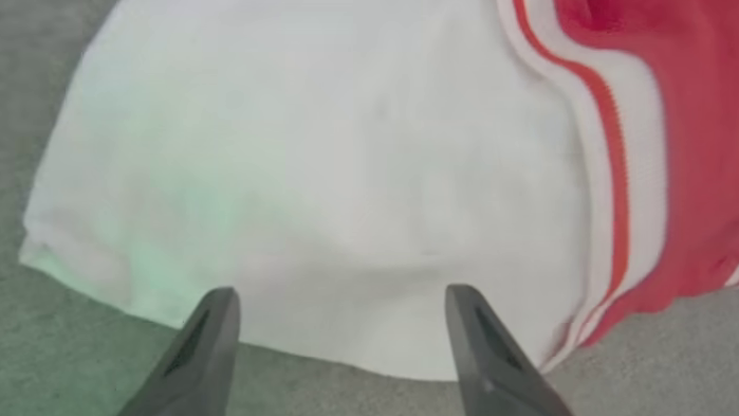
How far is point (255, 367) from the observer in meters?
0.115

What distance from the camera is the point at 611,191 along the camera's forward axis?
5.02 inches

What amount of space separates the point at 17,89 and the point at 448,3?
0.099 meters

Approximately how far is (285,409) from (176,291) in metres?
0.037

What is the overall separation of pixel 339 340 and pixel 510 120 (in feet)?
0.221

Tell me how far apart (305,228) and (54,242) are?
0.164 feet

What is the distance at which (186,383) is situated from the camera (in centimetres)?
7.5

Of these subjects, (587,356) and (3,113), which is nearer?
(3,113)

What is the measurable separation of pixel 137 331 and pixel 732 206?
0.151 metres

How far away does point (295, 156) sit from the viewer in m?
0.116

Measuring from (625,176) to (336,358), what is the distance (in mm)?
82

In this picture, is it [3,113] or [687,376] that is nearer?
[3,113]

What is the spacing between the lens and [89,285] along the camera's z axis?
102mm

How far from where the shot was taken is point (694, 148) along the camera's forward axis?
0.128 m

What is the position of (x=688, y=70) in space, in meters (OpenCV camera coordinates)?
(0.075, -0.033, 0.125)

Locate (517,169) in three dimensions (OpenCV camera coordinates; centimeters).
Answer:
(3.6, -0.9, 12.9)

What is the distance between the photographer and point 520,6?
0.133m

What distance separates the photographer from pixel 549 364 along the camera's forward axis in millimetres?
147

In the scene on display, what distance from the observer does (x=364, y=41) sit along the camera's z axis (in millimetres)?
125

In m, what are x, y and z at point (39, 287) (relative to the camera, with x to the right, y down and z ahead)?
(-0.065, 0.016, 0.099)
